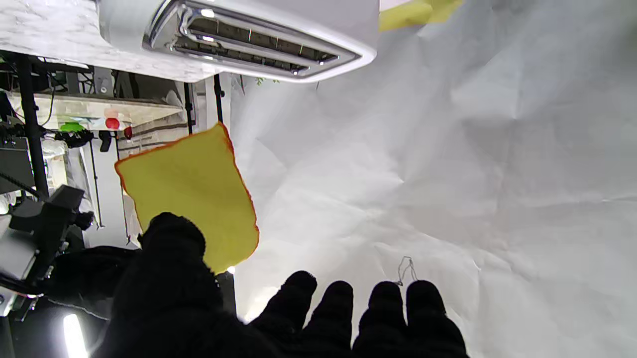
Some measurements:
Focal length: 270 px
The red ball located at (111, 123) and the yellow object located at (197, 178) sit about 191.8 cm from each other.
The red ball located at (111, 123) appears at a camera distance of 172.4 cm.
